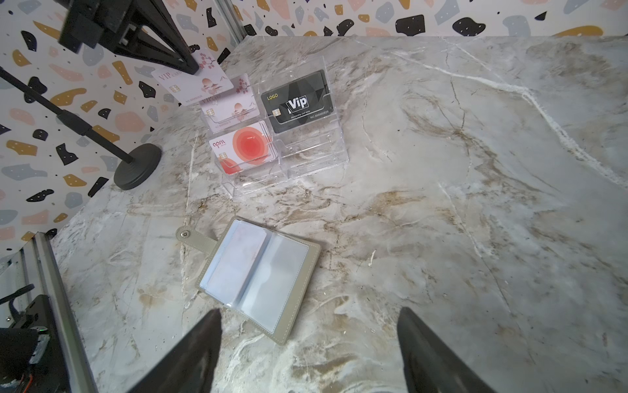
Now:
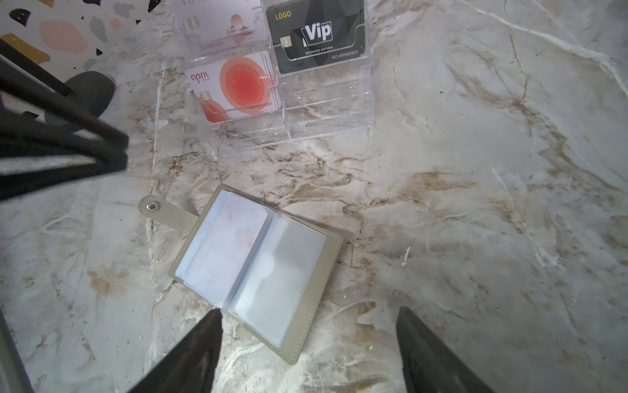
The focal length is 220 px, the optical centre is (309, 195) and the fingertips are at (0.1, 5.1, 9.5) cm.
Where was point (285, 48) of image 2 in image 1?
[276, 117]
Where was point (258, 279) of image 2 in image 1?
[259, 283]
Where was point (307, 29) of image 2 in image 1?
[290, 102]
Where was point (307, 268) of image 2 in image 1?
[295, 271]
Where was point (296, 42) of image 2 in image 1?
[283, 112]
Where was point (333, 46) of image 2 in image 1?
[309, 110]
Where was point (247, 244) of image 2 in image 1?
[251, 258]
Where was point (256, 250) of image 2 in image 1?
[258, 262]
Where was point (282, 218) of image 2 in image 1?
[278, 236]
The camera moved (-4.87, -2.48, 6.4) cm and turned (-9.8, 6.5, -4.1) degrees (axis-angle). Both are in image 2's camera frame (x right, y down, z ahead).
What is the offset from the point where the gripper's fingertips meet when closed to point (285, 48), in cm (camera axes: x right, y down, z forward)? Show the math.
In image 1: (276, 117)
Lens distortion: small
With the camera's turn undone = (276, 117) rotated by (9.8, -6.5, 4.1) degrees = (254, 65)
Shift in x = 254 − 285 = -31 px
Pixels from centre = 254 − 309 = -55 px
Depth = (focal length × move right − pixels from centre × move ahead) ÷ shift = (220 × (-4.87) − (-55) × 6.4) ÷ (-31) = (-1071.4 − (-352)) ÷ (-31) = -719.4 ÷ (-31) = 23.2 cm
Right of the camera ≈ -2.5 cm
Down from the camera ≈ -14.4 cm
Offset = (right, down, depth) − fingertips = (-2.5, -14.4, 23.2) − (0.1, 5.1, 9.5) = (-2.6, -19.5, 13.7) cm
Between the fingers? no
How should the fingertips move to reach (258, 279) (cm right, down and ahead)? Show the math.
In image 1: (259, 283)
Lens distortion: small
With the camera's turn undone = (259, 283) rotated by (9.8, -6.5, 4.1) degrees = (230, 239)
Shift in y = 239 − 279 = -40 px
Pixels from centre = 239 − 195 = 44 px
Depth = (focal length × move down − pixels from centre × move ahead) ÷ shift = (220 × (-2.48) − 44 × 6.4) ÷ (-40) = (-545.6 − 281.6) ÷ (-40) = -827.2 ÷ (-40) = 20.7 cm
Right of the camera ≈ -4.8 cm
Down from the camera ≈ 7.4 cm
Offset = (right, down, depth) − fingertips = (-4.8, 7.4, 20.7) − (0.1, 5.1, 9.5) = (-4.9, 2.3, 11.2) cm
Between the fingers? no
